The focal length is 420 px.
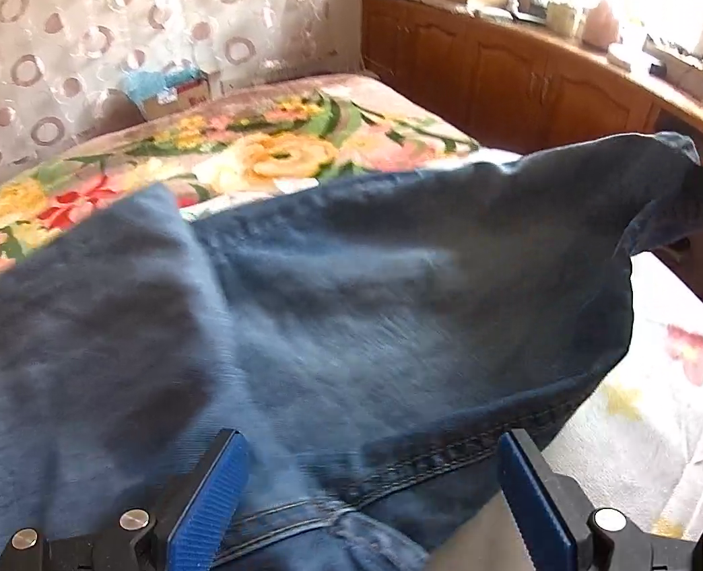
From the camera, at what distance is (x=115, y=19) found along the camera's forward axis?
1289 millimetres

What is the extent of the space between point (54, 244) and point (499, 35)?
5.100ft

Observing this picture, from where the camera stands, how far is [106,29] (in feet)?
4.229

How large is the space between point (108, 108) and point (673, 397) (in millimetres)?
2027

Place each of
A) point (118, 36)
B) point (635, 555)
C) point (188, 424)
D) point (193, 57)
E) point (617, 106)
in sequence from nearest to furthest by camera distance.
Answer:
point (635, 555) < point (188, 424) < point (617, 106) < point (118, 36) < point (193, 57)

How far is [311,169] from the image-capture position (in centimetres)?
88.4

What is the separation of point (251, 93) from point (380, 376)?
127.0cm

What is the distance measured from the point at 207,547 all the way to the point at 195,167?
3.165 ft

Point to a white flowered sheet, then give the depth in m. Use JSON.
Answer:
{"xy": [684, 419], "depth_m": 0.183}

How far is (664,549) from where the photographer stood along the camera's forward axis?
0.054 m

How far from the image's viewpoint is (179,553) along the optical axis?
0.062 meters

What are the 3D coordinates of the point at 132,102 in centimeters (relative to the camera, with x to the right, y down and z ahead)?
(-94.2, -81.7, 150.0)

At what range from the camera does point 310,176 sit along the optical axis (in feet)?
2.826

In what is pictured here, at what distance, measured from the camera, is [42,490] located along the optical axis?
123 millimetres

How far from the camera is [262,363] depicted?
0.644 feet

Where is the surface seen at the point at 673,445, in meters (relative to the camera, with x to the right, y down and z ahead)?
(0.183, 0.085, 0.171)

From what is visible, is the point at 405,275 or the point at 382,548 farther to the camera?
the point at 405,275

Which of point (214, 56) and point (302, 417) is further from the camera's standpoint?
point (214, 56)
